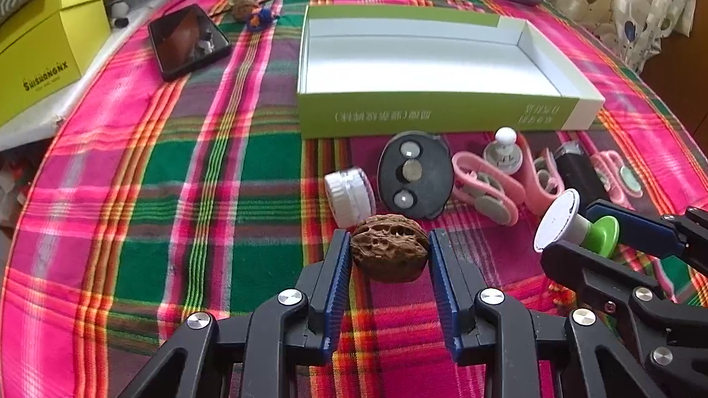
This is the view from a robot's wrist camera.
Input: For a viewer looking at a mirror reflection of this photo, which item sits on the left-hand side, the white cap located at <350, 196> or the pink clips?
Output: The pink clips
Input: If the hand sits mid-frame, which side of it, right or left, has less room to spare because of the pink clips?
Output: Right
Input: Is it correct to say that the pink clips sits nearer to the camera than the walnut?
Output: No
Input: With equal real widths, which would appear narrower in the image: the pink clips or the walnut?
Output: The pink clips
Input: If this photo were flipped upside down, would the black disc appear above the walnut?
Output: No
